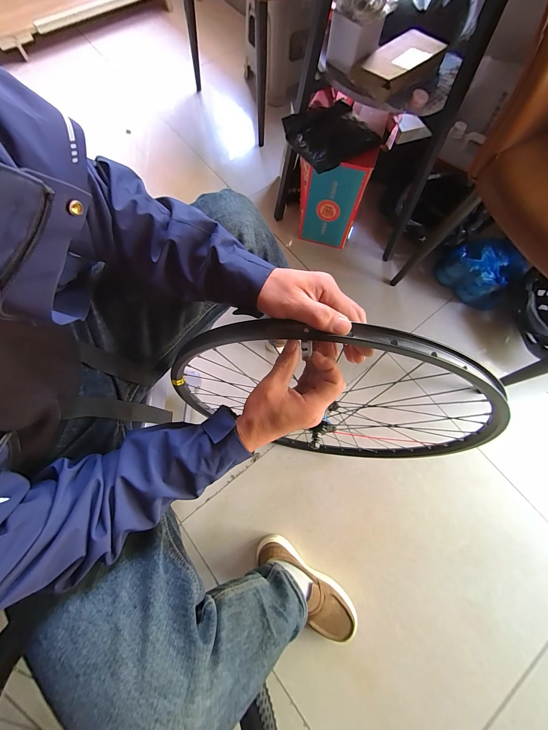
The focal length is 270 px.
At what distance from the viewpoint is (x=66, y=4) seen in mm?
1224

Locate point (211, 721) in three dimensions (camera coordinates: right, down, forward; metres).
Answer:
(-0.059, 0.337, 0.259)

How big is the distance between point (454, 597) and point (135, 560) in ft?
2.525

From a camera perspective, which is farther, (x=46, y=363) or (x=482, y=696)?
(x=482, y=696)

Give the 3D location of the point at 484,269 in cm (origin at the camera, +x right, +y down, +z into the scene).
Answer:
(63.4, -28.9, 82.5)

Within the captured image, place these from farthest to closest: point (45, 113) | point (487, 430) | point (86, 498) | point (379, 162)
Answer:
point (379, 162) → point (487, 430) → point (86, 498) → point (45, 113)

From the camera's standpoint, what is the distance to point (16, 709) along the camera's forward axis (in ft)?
1.782

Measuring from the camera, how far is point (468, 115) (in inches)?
33.76

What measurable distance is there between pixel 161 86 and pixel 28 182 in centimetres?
188.4

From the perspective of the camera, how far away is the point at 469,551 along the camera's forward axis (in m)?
0.694

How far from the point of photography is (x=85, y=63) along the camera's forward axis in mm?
1301

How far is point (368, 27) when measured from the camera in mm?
552

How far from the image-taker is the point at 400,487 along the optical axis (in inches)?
29.09

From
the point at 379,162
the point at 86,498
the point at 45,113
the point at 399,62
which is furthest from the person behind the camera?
the point at 379,162

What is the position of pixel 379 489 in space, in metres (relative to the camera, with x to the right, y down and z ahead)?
(0.282, 0.335, 0.733)

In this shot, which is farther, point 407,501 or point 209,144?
point 209,144

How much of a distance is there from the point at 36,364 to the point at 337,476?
0.698m

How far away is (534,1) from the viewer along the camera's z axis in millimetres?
563

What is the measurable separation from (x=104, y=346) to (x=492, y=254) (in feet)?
3.494

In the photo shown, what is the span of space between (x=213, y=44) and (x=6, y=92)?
1.618 meters

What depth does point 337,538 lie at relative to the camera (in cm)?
70.8

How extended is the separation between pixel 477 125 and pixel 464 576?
1.294 metres

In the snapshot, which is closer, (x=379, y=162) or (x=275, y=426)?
(x=275, y=426)
